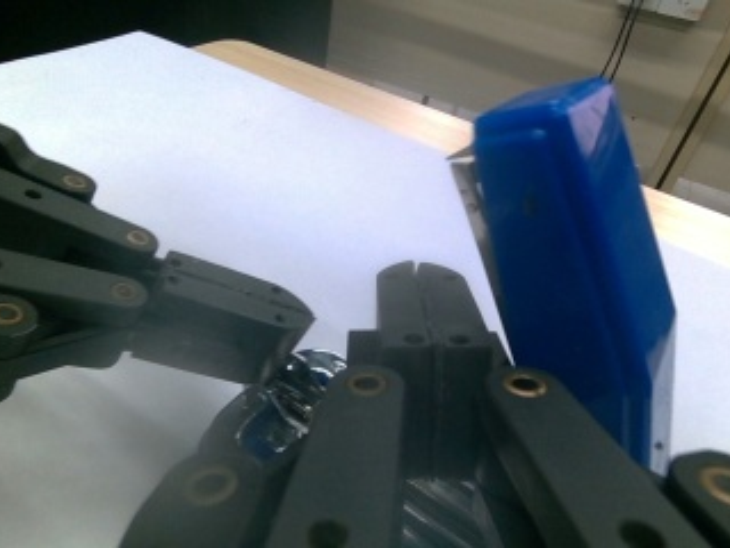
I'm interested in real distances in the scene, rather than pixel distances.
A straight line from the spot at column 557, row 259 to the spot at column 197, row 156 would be 0.254 m long.
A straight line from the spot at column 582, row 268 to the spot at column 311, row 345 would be 0.134 m long.
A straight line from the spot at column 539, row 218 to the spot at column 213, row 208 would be 0.204 m long.
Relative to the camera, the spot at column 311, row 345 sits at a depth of 0.188 m.
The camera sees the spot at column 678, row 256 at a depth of 0.248 m.
